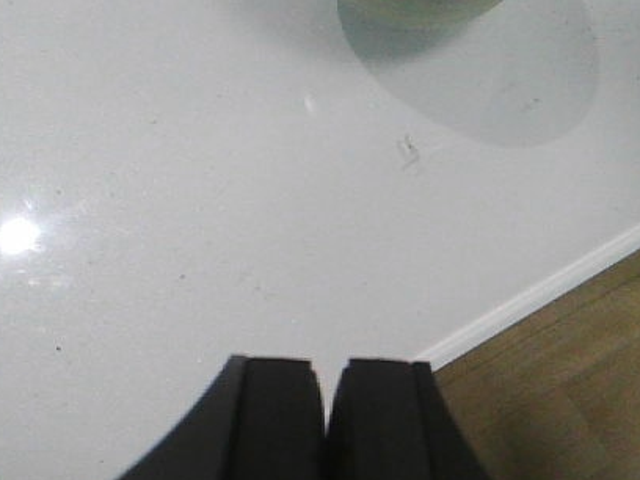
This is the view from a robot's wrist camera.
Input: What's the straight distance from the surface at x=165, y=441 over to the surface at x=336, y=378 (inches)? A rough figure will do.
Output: 10 in.
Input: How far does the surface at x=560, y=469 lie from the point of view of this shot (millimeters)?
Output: 1101 mm.
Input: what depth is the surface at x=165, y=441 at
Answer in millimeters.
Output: 90 mm.
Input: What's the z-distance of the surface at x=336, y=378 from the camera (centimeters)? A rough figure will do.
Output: 34 cm.
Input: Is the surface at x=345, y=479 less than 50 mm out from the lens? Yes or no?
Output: No.
